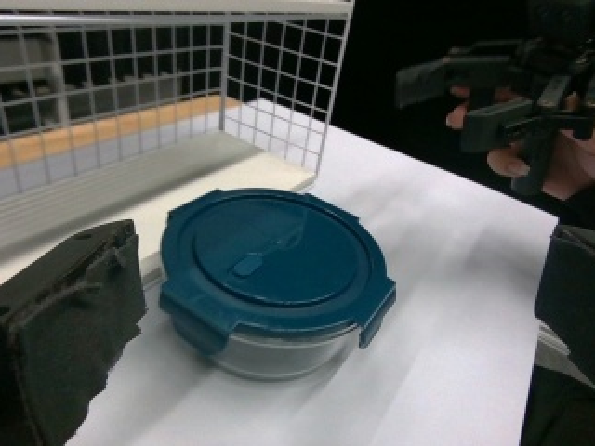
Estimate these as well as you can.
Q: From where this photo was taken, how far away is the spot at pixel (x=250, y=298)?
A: About 223 millimetres.
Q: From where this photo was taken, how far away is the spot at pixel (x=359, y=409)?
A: About 253 millimetres.
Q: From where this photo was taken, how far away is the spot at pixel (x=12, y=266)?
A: About 283 millimetres.
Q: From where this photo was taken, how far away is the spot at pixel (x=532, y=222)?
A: About 503 millimetres.
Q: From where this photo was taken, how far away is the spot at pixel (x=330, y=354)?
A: About 264 millimetres.
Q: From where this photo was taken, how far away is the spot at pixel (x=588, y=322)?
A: About 73 millimetres.
